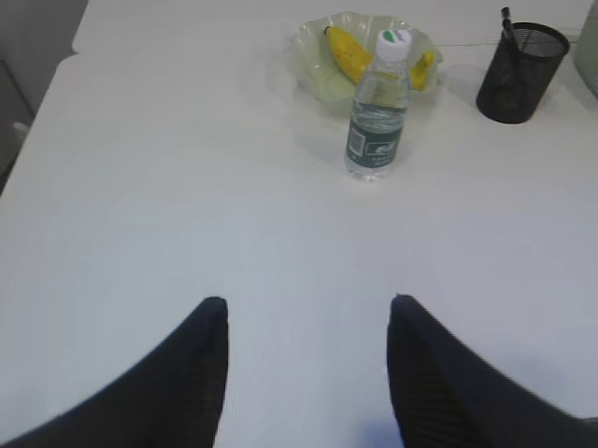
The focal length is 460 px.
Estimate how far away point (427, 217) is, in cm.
52.2
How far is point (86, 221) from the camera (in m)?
0.507
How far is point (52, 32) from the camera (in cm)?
138.0
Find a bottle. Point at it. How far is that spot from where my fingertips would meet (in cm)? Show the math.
Where the fingertips would meet: pixel (307, 329), depth ≈ 12.0 cm
Bottle: pixel (380, 102), depth ≈ 47.1 cm
Forward = object depth − fingertip depth = 47.1 − 12.0 = 35.1 cm
Right of the fingertips ≈ 8.1 cm
Down from the fingertips ≈ -14.1 cm
Straight-line distance = √(forward² + right² + down²) = √(35.1² + 8.1² + (-14.1)²) = 38.7 cm
